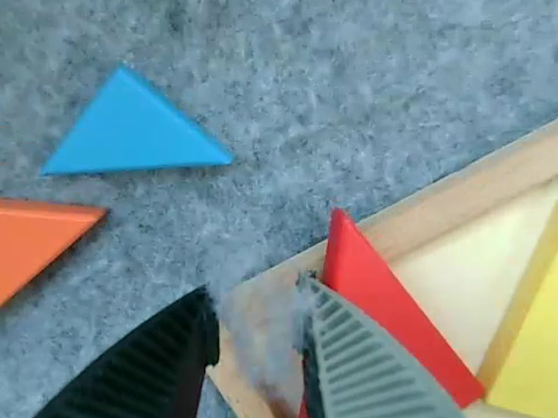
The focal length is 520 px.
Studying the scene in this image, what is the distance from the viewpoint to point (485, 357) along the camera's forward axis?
146 mm

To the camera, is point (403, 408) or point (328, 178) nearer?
point (403, 408)

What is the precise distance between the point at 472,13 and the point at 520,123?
0.029 meters

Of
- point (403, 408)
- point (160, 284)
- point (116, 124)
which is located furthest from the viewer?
point (160, 284)

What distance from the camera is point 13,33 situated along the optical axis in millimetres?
125

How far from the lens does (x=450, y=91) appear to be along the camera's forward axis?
0.129 meters

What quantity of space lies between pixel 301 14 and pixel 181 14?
1.13 inches

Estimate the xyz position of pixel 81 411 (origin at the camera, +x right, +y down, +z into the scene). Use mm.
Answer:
(-33, 34, 84)

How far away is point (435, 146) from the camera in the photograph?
5.21 inches

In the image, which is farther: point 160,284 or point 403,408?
point 160,284

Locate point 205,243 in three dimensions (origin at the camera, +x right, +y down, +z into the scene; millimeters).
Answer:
(-20, 9, 139)

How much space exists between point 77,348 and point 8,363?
2.2cm

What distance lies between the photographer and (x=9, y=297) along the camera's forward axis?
13.3 cm

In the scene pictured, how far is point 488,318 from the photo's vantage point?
0.143 metres

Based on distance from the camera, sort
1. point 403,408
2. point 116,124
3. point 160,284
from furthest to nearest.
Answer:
1. point 160,284
2. point 116,124
3. point 403,408

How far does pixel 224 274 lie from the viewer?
0.141 metres

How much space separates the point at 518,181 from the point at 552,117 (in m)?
0.019

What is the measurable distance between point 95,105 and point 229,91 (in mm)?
32

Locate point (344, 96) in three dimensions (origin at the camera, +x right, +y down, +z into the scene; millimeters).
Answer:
(16, -28, 129)

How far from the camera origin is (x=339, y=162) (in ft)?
0.437

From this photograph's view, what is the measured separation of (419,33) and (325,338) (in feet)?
0.244

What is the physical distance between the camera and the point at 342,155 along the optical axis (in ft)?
0.436
